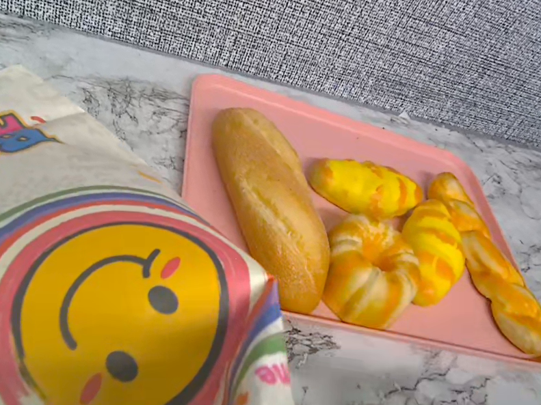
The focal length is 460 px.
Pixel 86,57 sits 45 cm from the camera.
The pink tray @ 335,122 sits 57 cm from the camera.
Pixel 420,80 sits 67 cm from the camera.
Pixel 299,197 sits 39 cm from the camera.
